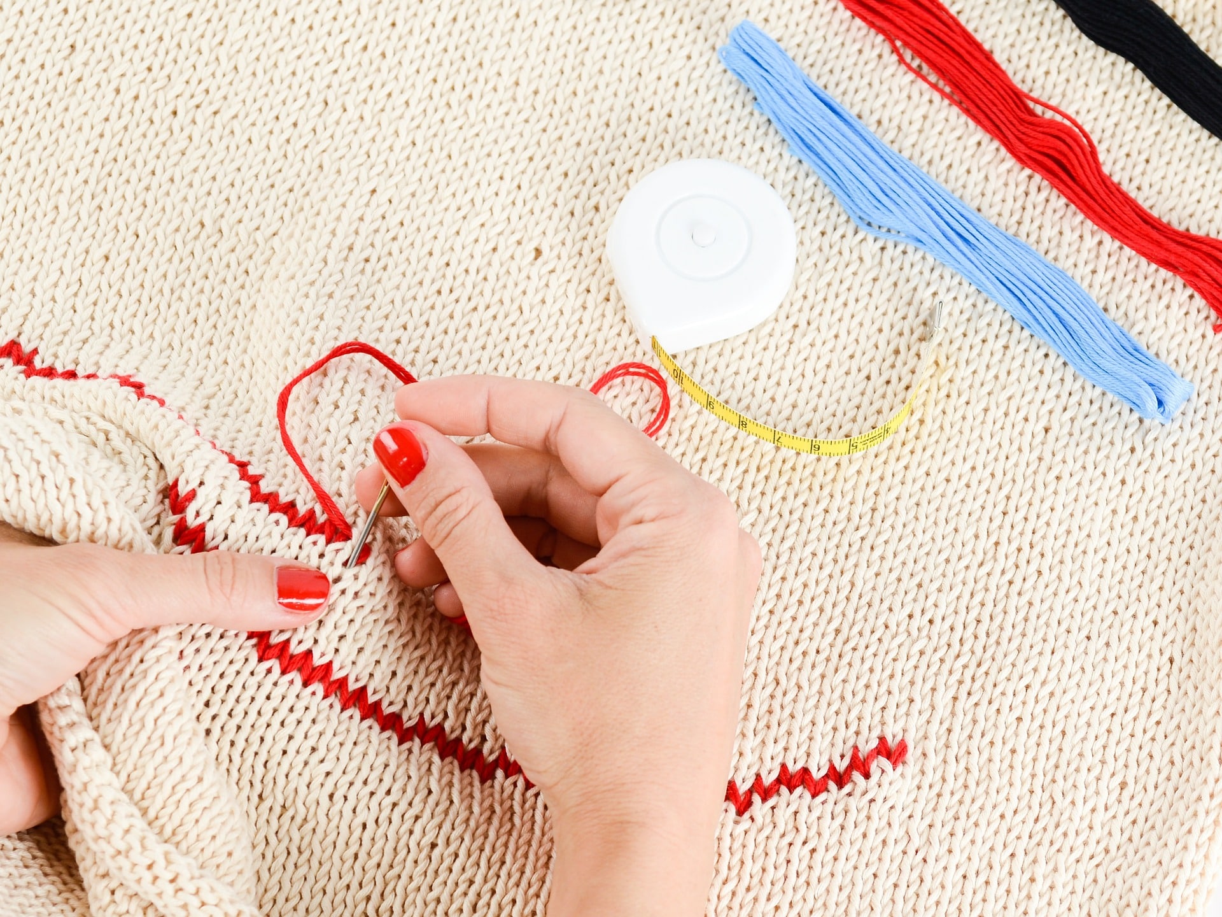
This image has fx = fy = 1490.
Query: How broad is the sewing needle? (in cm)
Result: 0.2
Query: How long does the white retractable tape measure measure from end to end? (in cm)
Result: 9.4
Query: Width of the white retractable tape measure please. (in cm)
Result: 5.2
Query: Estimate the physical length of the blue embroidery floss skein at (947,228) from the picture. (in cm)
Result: 16.5
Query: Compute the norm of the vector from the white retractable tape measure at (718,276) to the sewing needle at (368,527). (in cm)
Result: 11.8
